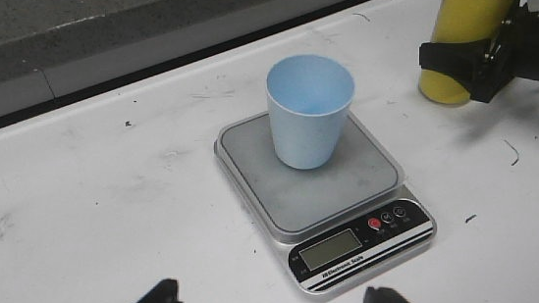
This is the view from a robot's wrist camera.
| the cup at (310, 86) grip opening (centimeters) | 6 |
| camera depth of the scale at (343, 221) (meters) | 0.44 |
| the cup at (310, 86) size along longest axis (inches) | 4 |
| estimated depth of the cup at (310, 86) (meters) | 0.43 |
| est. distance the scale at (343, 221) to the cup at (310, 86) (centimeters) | 13 |
